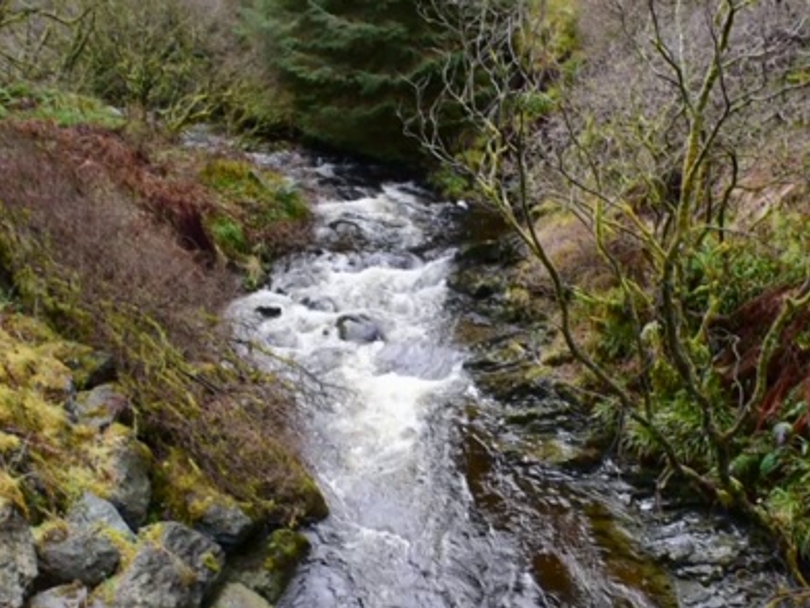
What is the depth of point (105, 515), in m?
3.79
